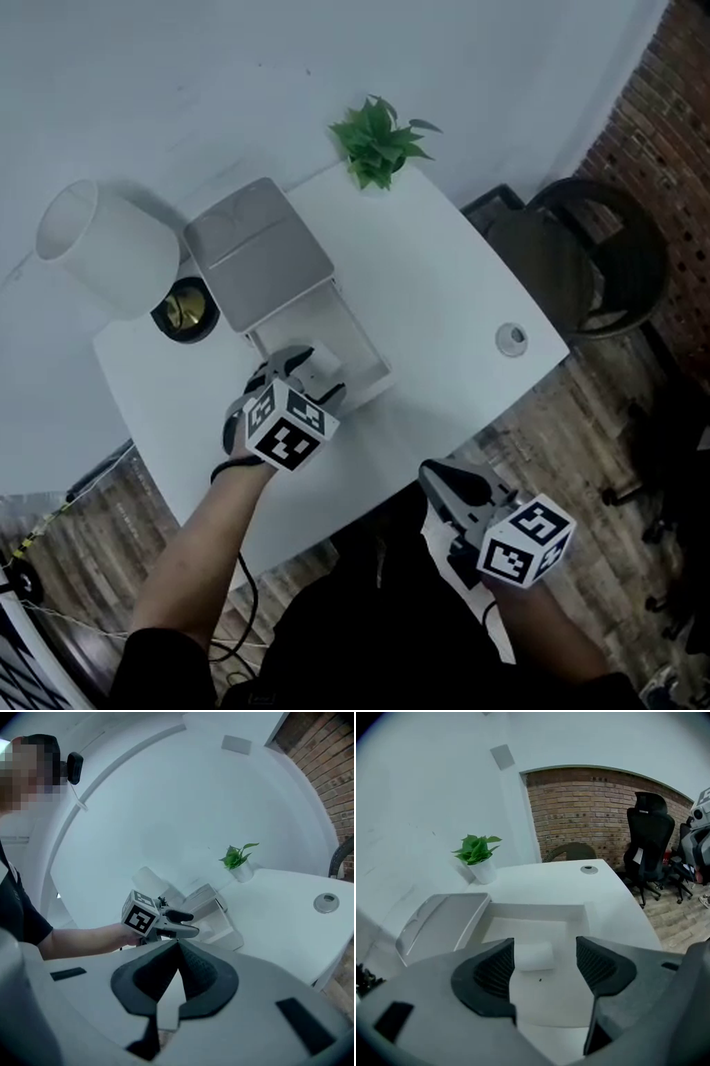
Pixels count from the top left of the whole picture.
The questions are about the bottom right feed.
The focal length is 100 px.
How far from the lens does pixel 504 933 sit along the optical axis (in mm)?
209

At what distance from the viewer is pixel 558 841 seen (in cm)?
120.5

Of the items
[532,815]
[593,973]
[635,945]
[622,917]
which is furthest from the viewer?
[532,815]

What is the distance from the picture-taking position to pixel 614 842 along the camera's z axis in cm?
105.1

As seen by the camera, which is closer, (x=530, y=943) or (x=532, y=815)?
(x=530, y=943)

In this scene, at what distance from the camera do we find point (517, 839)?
1.05 meters

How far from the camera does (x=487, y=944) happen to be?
7.8 centimetres

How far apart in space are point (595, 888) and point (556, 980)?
25.9 centimetres

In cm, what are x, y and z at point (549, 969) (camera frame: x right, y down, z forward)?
(2.3, 12.4, 13.6)

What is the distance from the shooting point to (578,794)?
82.2 cm

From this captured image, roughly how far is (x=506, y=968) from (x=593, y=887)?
29.7 centimetres

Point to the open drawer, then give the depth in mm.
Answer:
(532,913), 208 mm

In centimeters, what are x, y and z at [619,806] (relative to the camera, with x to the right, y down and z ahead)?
(97.6, -98.1, 76.9)

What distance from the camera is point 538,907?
7.62 inches

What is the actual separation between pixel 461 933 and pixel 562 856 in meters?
1.34

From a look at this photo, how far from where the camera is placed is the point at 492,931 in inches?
8.52

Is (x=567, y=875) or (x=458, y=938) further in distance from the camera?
(x=567, y=875)

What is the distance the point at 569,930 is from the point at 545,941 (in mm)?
51
